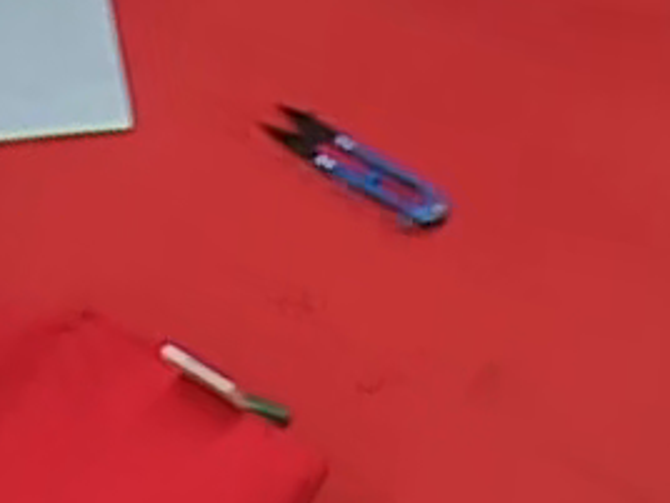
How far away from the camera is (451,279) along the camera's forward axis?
664 millimetres

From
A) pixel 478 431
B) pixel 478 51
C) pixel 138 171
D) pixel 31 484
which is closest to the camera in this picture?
pixel 31 484

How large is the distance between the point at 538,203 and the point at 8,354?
0.867 ft

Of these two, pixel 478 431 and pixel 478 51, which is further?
pixel 478 51

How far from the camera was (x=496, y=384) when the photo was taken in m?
0.64

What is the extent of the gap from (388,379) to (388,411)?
0.02 metres

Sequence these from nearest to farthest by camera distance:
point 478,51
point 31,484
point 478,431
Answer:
point 31,484 < point 478,431 < point 478,51

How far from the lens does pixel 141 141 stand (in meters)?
0.70

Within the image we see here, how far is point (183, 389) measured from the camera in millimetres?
557

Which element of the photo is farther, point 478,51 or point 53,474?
point 478,51

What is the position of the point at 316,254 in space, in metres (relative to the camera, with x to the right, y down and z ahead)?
(-0.008, 0.001, 0.663)

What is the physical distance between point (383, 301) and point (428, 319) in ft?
0.07

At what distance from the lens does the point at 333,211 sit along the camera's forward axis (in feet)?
2.24

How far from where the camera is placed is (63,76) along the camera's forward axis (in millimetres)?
725

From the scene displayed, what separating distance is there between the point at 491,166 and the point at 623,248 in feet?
0.25

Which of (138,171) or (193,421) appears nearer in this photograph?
(193,421)

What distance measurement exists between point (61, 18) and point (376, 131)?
0.17m

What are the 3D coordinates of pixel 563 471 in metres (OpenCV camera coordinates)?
(0.099, 0.095, 0.616)

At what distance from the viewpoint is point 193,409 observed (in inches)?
21.86

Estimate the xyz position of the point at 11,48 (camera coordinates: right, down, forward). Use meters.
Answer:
(-0.160, -0.099, 0.731)

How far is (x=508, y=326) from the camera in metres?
0.65

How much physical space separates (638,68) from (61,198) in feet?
0.98

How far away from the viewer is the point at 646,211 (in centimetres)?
69.4
